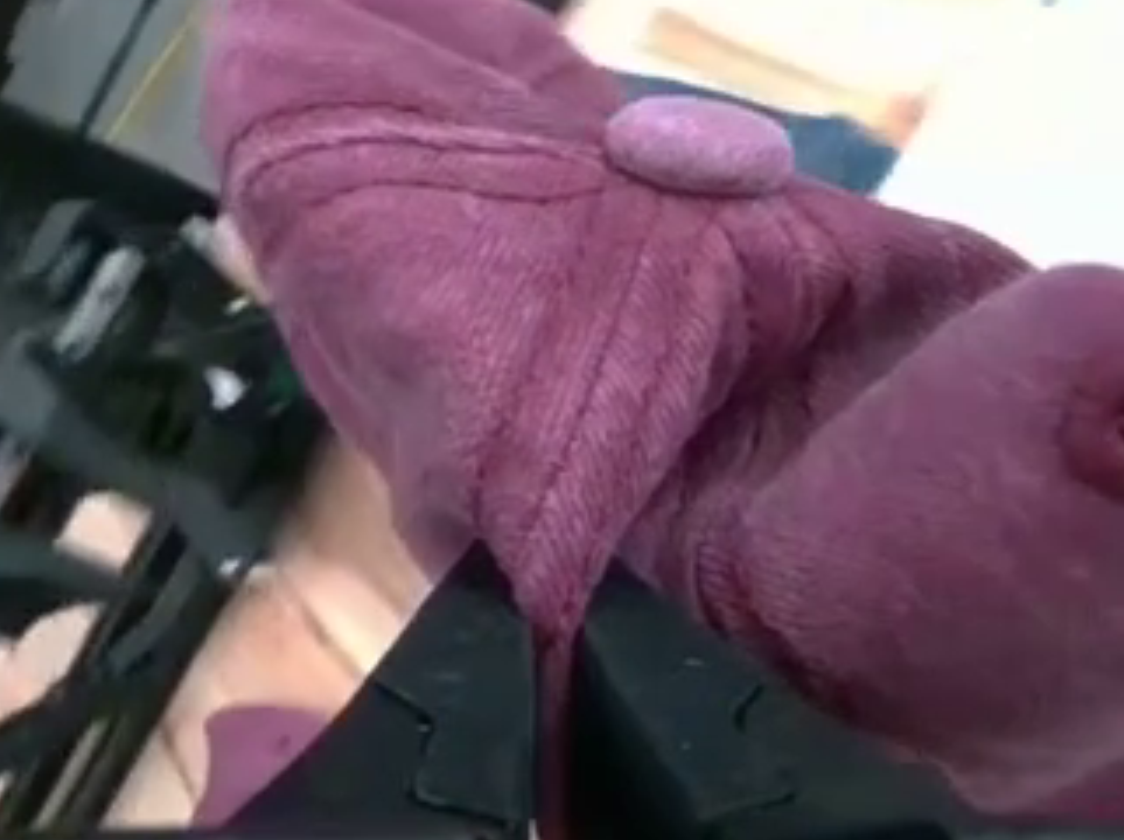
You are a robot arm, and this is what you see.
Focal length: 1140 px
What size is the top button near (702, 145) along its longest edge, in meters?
Around 0.021 meters long.
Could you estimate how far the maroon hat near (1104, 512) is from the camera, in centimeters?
About 11.5 centimeters.
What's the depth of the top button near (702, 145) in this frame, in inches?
I'd say 4.9 inches.
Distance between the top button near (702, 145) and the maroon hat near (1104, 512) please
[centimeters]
I get 5.6 centimeters.
